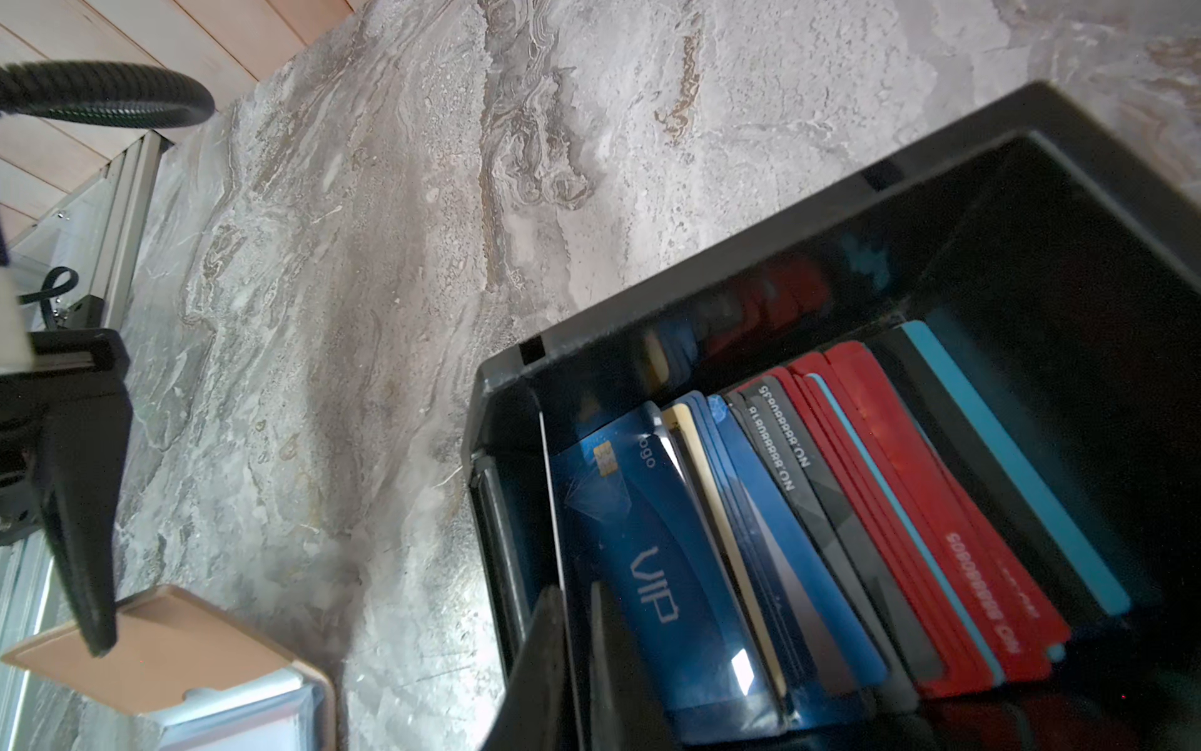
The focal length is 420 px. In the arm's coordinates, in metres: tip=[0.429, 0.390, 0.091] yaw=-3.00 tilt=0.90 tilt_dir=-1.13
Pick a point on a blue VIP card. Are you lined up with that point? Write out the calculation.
Blue VIP card: at (635, 541)
Spot straight below the gripper: (635, 583)
Error right in the picture ~ 0.005 m
Error up in the picture ~ 0.013 m
Picture right, in the arm's axes = (cos(yaw), sin(yaw)) = (cos(-3.00), sin(-3.00)) = (-0.990, -0.141)
Picture up, in the arm's axes = (-sin(yaw), cos(yaw)) = (0.141, -0.990)
Move = error right * picture right + error up * picture up = 0.005 * (-0.990, -0.141) + 0.013 * (0.141, -0.990) = (-0.003, -0.014) m
Target = tip + move = (0.429, 0.390) + (-0.003, -0.014) = (0.426, 0.376) m
Length of the move = sqrt((-0.003)**2 + (-0.014)**2) = 0.014 m
Lined up (within 0.02 m)? 0.014 < 0.02, so yes
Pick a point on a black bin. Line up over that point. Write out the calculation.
Black bin: at (1028, 230)
Spot straight below the gripper: (635, 583)
Error right in the picture ~ 0.108 m
Error up in the picture ~ 0.073 m
Picture right, in the arm's axes = (cos(yaw), sin(yaw)) = (cos(-3.00), sin(-3.00)) = (-0.990, -0.141)
Picture up, in the arm's axes = (-sin(yaw), cos(yaw)) = (0.141, -0.990)
Move = error right * picture right + error up * picture up = 0.108 * (-0.990, -0.141) + 0.073 * (0.141, -0.990) = (-0.097, -0.087) m
Target = tip + move = (0.429, 0.390) + (-0.097, -0.087) = (0.332, 0.303) m
Length of the move = sqrt((-0.097)**2 + (-0.087)**2) = 0.130 m
Lined up before the move (within 0.02 m)? 0.130 >= 0.02, so no
